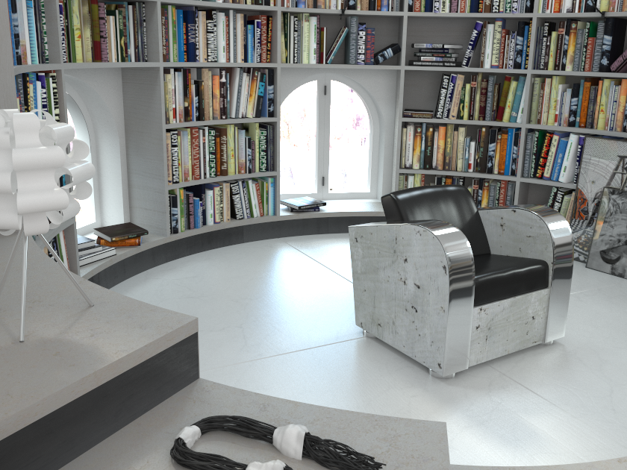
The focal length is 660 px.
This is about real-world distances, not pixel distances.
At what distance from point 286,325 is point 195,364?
1681 mm

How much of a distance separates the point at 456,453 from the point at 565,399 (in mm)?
667

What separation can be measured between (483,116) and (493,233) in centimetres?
178

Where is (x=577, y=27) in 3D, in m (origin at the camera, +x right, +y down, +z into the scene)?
(1.79, -1.41, 4.45)

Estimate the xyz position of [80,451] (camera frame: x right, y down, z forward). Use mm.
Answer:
(-499, 465, 1433)

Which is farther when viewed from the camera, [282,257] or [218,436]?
[282,257]

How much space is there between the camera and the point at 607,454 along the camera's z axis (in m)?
2.35

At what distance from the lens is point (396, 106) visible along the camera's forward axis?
16.9 ft

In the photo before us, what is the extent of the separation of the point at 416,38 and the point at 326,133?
3.35ft

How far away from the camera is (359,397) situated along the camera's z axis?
8.93 ft

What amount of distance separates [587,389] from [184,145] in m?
2.84

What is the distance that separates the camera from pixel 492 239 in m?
3.38

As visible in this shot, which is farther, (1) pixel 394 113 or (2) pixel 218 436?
(1) pixel 394 113

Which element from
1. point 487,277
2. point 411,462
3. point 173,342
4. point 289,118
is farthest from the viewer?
point 289,118

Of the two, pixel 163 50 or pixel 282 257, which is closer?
pixel 163 50

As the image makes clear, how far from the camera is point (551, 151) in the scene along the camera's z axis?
15.3 ft

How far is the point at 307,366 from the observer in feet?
9.77

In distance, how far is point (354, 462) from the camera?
1.39 m

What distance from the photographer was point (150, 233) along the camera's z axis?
175 inches

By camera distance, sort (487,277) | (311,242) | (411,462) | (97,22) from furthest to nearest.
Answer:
(311,242), (97,22), (487,277), (411,462)

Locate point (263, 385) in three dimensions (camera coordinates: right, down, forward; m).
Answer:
(-0.21, 0.64, 2.81)

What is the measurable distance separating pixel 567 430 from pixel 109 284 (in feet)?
8.55

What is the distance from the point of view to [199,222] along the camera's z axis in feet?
15.0
